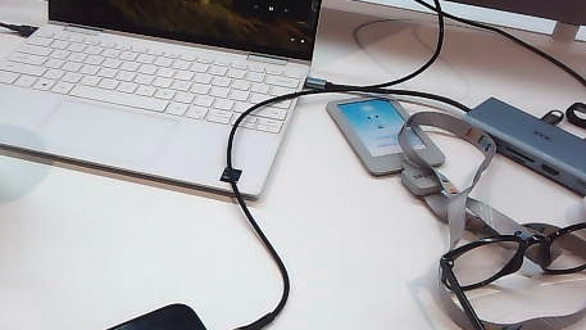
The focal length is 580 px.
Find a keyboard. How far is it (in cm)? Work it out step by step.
Pixel: (176, 81)
Edge pixels: (9, 56), (278, 96)
Size in pixels = √((278 − 9)² + (96 − 56)²) = 272 px
Real size ≈ 27.9 cm
Depth = focal length × real size ÷ size in pixels = 580 × 27.9 ÷ 272 = 59.5 cm
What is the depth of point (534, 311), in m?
0.381
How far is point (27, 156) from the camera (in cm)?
49.3
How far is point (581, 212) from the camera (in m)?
0.432
